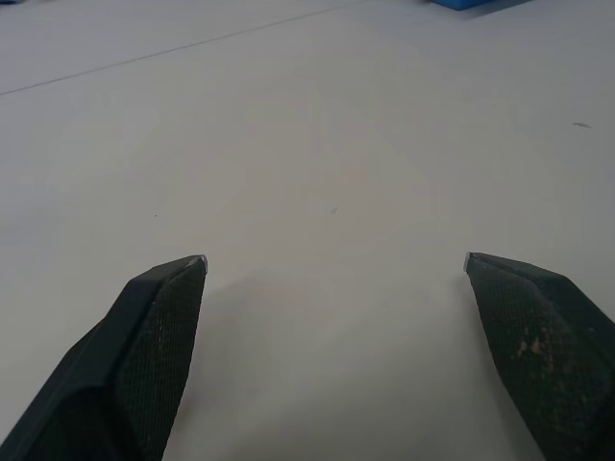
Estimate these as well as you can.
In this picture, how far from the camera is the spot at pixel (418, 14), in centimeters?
Estimated at 29.3 centimeters.
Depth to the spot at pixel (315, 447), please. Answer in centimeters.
Roughly 8.9 centimeters.
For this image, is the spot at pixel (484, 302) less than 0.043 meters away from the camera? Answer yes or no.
no
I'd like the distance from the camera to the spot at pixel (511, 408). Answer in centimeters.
It's 8.8 centimeters away.
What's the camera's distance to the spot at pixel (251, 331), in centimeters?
Its depth is about 10.9 centimeters.
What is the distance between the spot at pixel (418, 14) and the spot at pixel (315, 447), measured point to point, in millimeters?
My estimate is 312 millimeters.
